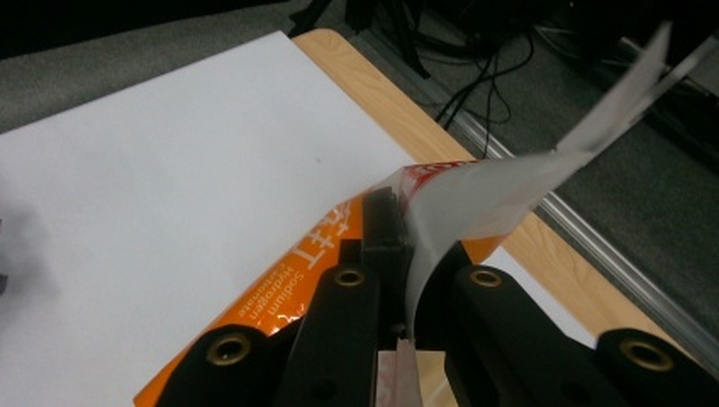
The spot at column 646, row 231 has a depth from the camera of 130 cm.
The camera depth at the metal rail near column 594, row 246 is 123 cm.
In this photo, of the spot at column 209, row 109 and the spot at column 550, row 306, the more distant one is the spot at column 209, row 109.
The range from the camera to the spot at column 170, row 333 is 28 cm.
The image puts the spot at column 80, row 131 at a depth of 35 cm.
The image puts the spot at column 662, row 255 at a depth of 126 cm.
